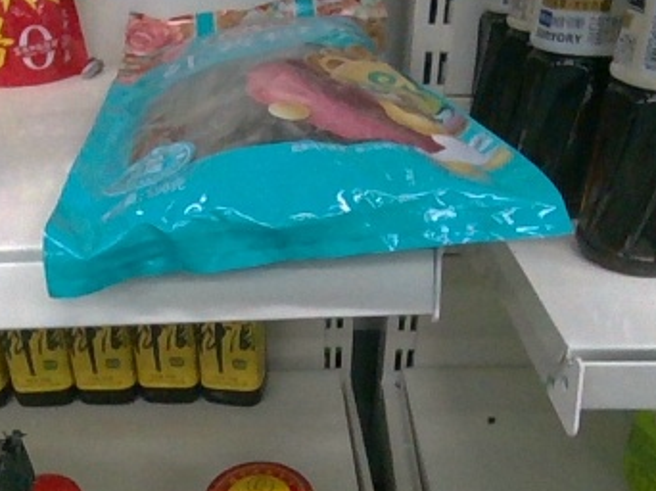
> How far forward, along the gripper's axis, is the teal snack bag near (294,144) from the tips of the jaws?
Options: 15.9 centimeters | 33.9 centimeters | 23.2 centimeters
23.2 centimeters
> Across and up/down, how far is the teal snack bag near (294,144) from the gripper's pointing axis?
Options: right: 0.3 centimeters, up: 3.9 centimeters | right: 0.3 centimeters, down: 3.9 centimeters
right: 0.3 centimeters, down: 3.9 centimeters
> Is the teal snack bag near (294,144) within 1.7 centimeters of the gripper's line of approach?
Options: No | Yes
No
